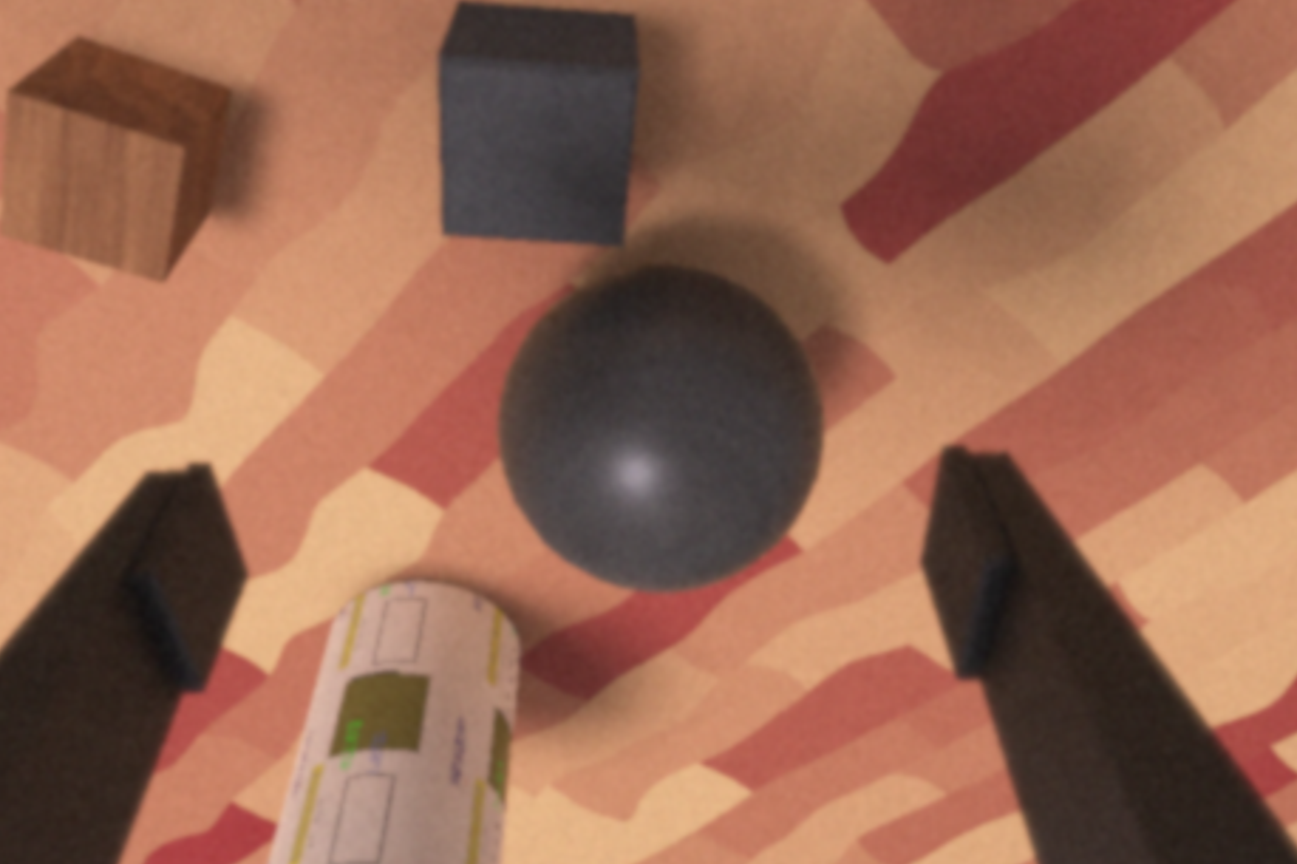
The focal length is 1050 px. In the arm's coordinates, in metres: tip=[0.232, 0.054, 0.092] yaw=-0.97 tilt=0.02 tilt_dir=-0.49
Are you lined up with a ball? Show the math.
Ball: pixel (661, 429)
Spot straight below the gripper: (588, 143)
Error right in the picture ≈ 0.011 m
Error up in the picture ≈ -0.043 m
Picture right, in the arm's axes = (cos(yaw), sin(yaw)) = (cos(-0.97), sin(-0.97)) = (0.565, -0.825)
Picture up, in the arm's axes = (-sin(yaw), cos(yaw)) = (0.825, 0.565)
Move = error right · picture right + error up · picture up = 0.011 · (0.565, -0.825) + (-0.043) · (0.825, 0.565) = (-0.029, -0.033) m
Goal = tip + move = (0.232, 0.054) + (-0.029, -0.033) = (0.203, 0.021) m
Distance to move = √((-0.029)² + (-0.033)²) = 0.044 m
Lined up (within 0.02 m)? 0.044 ≥ 0.02, so no
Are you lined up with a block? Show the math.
Block: pixel (536, 123)
Spot straight below the gripper: (588, 143)
Error right in the picture ≈ -0.009 m
Error up in the picture ≈ 0.003 m
Picture right, in the arm's axes = (cos(yaw), sin(yaw)) = (cos(-0.97), sin(-0.97)) = (0.565, -0.825)
Picture up, in the arm's axes = (-sin(yaw), cos(yaw)) = (0.825, 0.565)
Move = error right · picture right + error up · picture up = -0.009 · (0.565, -0.825) + 0.003 · (0.825, 0.565) = (-0.003, 0.009) m
Goal = tip + move = (0.232, 0.054) + (-0.003, 0.009) = (0.229, 0.063) m
Distance to move = √((-0.003)² + 0.009²) = 0.009 m
Lined up (within 0.02 m)? 0.009 < 0.02, so yes
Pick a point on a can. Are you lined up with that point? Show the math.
Can: pixel (406, 743)
Spot straight below the gripper: (588, 143)
Error right in the picture ≈ -0.049 m
Error up in the picture ≈ -0.136 m
Picture right, in the arm's axes = (cos(yaw), sin(yaw)) = (cos(-0.97), sin(-0.97)) = (0.565, -0.825)
Picture up, in the arm's axes = (-sin(yaw), cos(yaw)) = (0.825, 0.565)
Move = error right · picture right + error up · picture up = -0.049 · (0.565, -0.825) + (-0.136) · (0.825, 0.565) = (-0.140, -0.036) m
Goal = tip + move = (0.232, 0.054) + (-0.140, -0.036) = (0.092, 0.018) m
Distance to move = √((-0.140)² + (-0.036)²) = 0.145 m
Lined up (within 0.02 m)? 0.145 ≥ 0.02, so no
